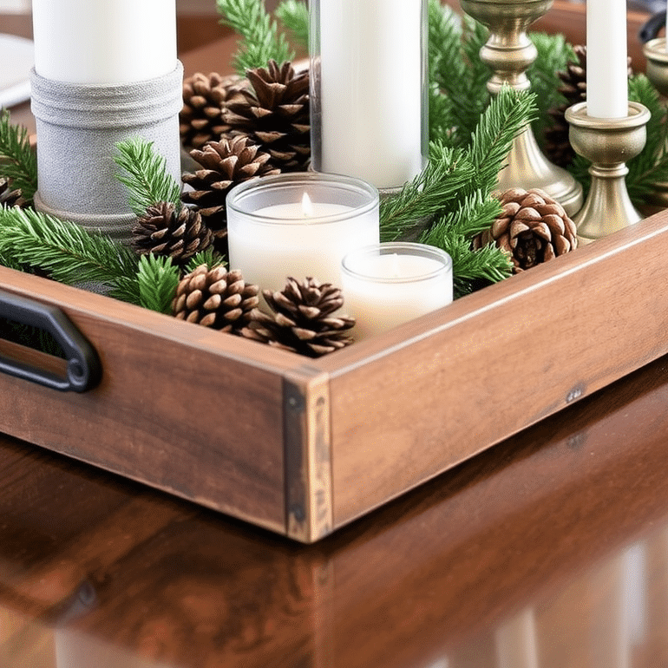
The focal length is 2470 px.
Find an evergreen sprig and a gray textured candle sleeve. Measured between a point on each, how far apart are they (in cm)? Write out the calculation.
Evergreen sprig: pixel (462, 192), depth ≈ 137.9 cm
Gray textured candle sleeve: pixel (95, 141), depth ≈ 134.6 cm
Offset across the image ≈ 20.2 cm
Depth offset = 137.9 - 134.6 = 3.3 cm
Straight-line distance = sqrt(offset across the image^2 + depth offset^2) = sqrt(20.2^2 + 3.3^2) = 20.5 cm
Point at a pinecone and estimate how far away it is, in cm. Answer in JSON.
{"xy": [569, 99], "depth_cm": 156.4}
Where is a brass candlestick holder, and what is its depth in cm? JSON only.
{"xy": [514, 67], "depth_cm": 143.8}
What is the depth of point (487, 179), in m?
1.374
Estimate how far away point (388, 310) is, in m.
1.253
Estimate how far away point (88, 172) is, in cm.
135.1
